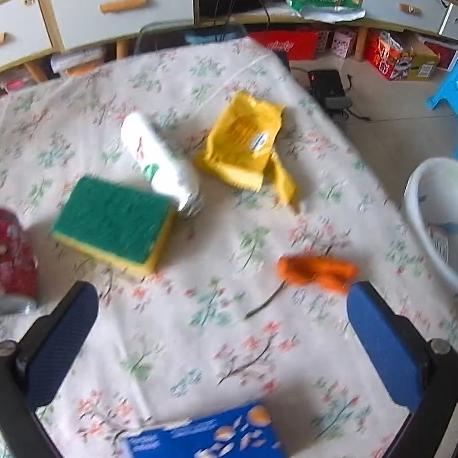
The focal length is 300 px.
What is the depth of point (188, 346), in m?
0.193
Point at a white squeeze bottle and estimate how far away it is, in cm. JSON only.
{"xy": [172, 175], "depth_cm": 23.4}
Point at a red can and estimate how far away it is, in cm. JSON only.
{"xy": [2, 273], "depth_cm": 17.2}
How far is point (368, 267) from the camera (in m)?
0.226
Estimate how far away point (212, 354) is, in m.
0.191
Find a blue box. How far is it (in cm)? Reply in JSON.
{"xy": [228, 452], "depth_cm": 13.2}
